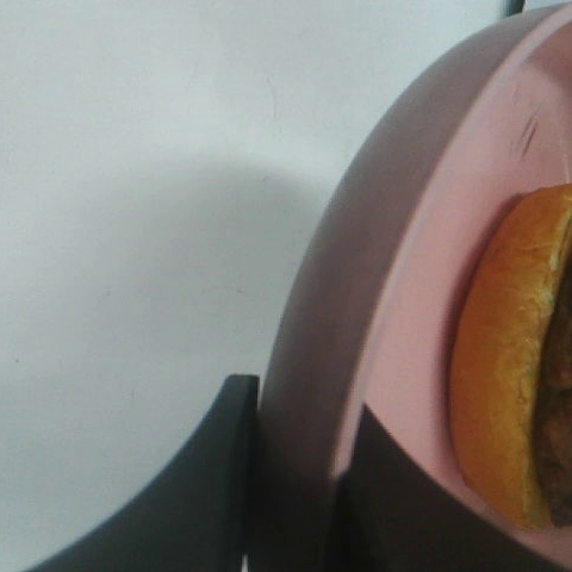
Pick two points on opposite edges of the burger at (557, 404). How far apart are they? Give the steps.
Actual size ≈ 8.6 cm
Opposite edges: (557, 186), (557, 526)
Size in pixels = 526 − 186 = 340 px
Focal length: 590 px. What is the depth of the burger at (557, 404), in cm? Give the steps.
Depth = focal length × actual size ÷ size in pixels = 590 × 8.6 ÷ 340 = 14.9 cm
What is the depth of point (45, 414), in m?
0.244
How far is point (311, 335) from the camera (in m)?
0.082
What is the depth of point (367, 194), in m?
0.086
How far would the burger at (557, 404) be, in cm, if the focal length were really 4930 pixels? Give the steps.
Depth = focal length × actual size ÷ size in pixels = 4930 × 8.6 ÷ 340 = 124.7 cm
